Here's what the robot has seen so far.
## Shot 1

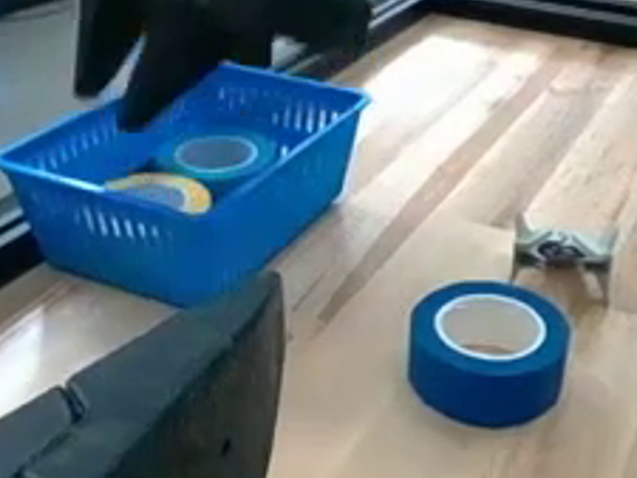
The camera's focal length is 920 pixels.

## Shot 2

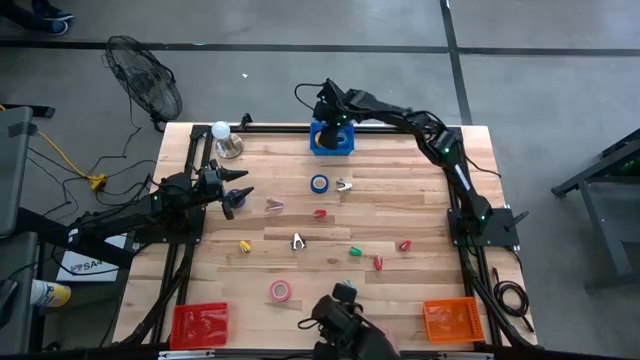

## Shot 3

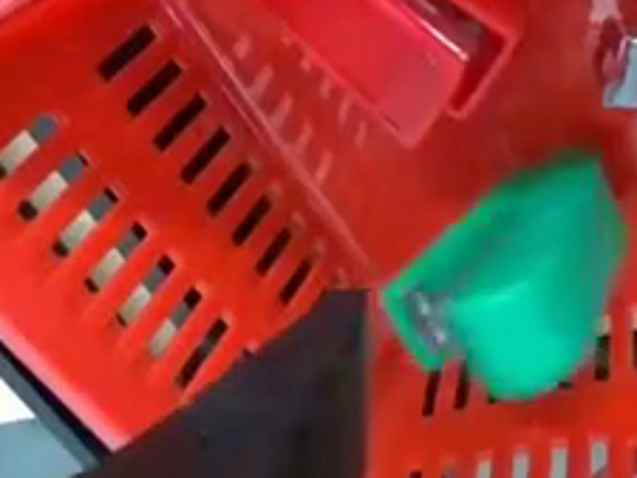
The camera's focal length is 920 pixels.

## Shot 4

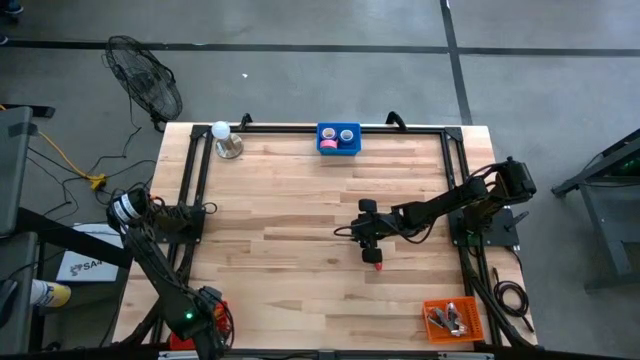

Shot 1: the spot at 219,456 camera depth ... 3 inches
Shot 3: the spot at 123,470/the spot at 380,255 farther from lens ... the spot at 380,255
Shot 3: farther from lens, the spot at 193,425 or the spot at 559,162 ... the spot at 559,162
